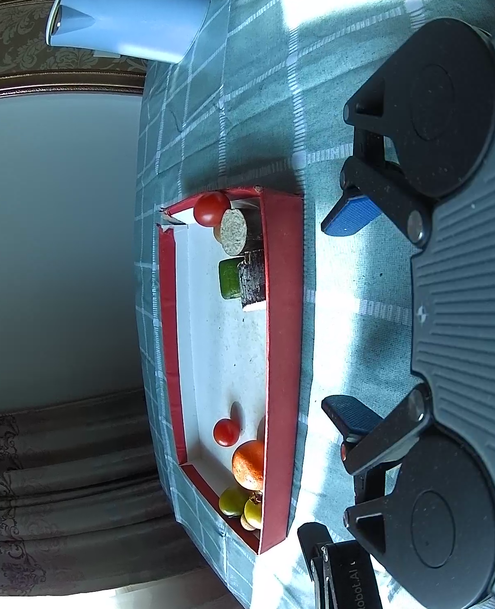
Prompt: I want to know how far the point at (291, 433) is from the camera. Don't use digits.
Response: Two hundred six millimetres

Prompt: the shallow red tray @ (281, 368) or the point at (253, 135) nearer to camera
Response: The shallow red tray @ (281, 368)

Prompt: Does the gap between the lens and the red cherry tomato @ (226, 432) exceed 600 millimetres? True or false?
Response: False

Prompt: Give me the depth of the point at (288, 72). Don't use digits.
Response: One hundred seventy-six millimetres

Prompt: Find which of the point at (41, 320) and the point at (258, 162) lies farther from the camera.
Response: The point at (41, 320)

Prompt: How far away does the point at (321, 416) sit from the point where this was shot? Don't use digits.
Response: One hundred ninety millimetres

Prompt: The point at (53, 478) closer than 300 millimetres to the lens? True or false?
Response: False

